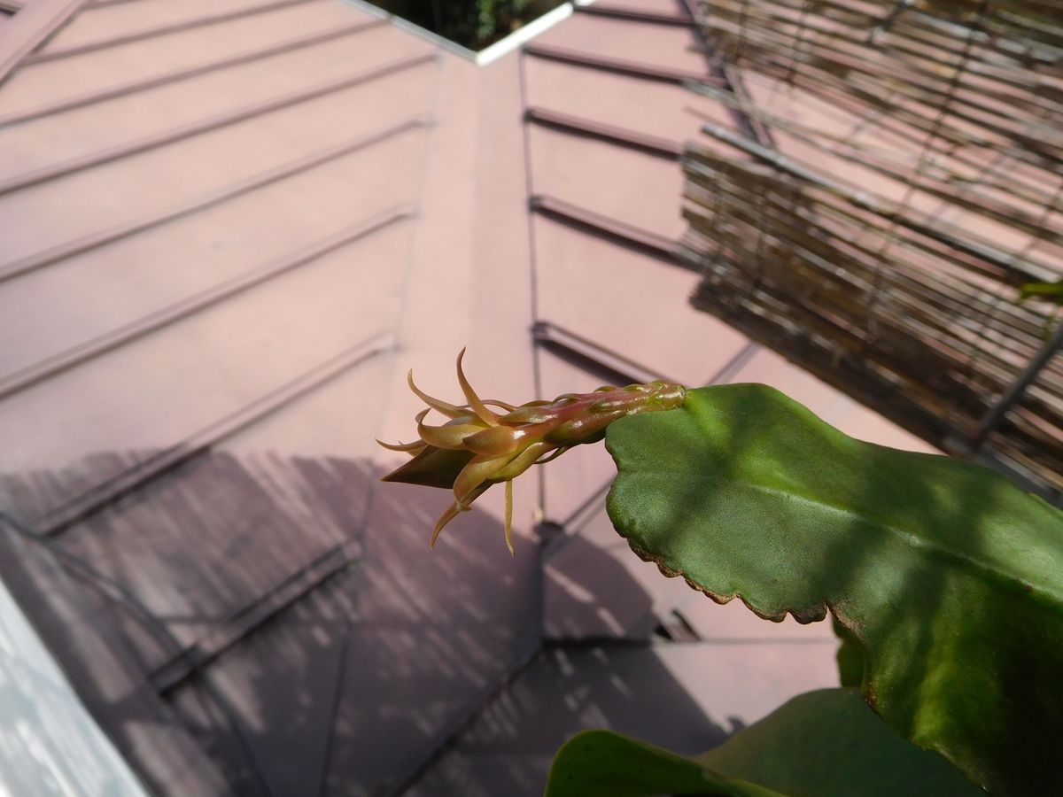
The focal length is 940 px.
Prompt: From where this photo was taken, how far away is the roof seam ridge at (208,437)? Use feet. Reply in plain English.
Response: Looking through the camera, the roof seam ridge at (208,437) is about 8.5 feet away.

